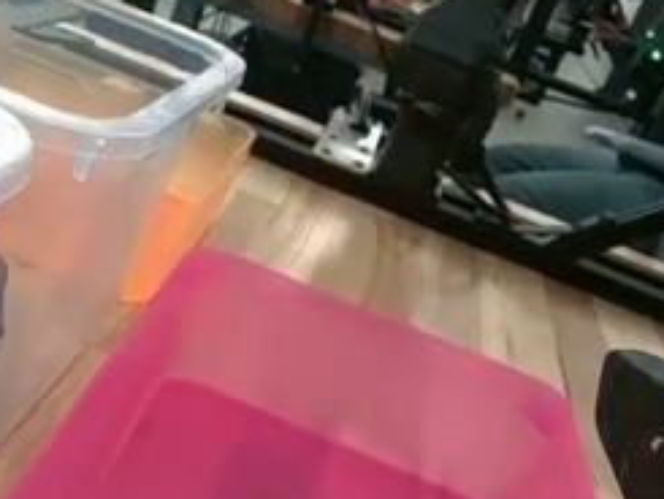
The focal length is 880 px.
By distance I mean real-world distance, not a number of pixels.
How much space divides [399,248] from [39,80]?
35.2 cm

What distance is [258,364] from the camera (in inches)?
16.64

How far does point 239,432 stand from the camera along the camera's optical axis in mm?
407

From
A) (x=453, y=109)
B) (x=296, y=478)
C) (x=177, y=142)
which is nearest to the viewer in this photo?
(x=177, y=142)

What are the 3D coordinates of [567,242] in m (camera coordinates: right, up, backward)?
(0.193, 0.006, -0.768)

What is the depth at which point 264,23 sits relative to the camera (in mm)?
1742

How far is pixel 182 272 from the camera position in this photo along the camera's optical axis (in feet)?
1.282

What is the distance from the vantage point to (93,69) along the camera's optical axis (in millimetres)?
417

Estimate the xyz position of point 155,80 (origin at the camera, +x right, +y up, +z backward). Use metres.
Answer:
(-0.086, 0.082, -0.417)

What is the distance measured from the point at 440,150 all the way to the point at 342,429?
0.374 metres

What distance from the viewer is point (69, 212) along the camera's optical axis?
280mm

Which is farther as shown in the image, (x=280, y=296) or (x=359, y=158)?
(x=359, y=158)

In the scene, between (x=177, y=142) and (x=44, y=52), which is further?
(x=44, y=52)

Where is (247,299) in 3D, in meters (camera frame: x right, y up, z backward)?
(-0.040, -0.023, -0.408)

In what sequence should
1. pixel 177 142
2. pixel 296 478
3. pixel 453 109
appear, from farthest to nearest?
1. pixel 453 109
2. pixel 296 478
3. pixel 177 142

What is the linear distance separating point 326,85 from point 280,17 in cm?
16.3

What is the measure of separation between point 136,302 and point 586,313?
1.301 feet

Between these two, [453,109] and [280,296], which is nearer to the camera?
[280,296]

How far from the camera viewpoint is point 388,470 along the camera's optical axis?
42.7 centimetres

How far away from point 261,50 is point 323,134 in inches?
40.47

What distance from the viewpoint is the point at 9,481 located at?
1.046ft

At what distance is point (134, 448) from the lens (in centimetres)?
36.8
